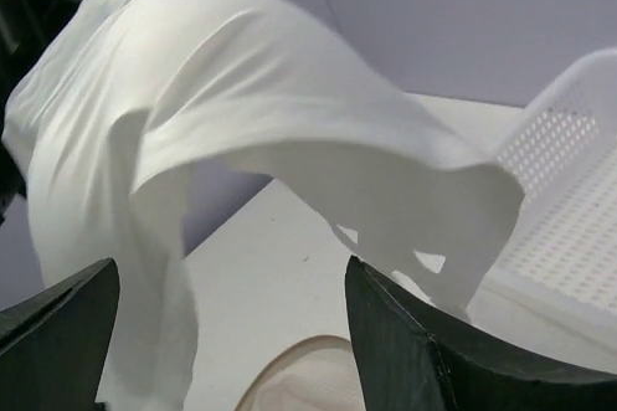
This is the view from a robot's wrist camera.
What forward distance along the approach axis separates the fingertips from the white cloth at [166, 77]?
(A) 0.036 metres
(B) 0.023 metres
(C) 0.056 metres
(C) 0.056 metres
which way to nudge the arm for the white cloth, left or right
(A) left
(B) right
(A) left
